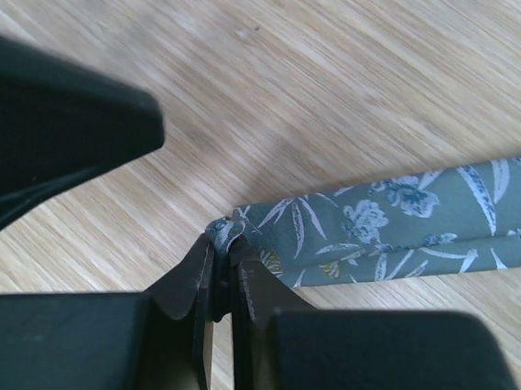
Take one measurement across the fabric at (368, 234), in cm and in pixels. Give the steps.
True size ≈ 4.2 cm
Endpoints: (362, 185), (375, 280)
Size in the image = √((375 − 362)² + (280 − 185)²) = 96 px
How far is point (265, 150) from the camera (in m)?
0.169
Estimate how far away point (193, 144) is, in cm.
17.6
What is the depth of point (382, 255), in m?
0.152
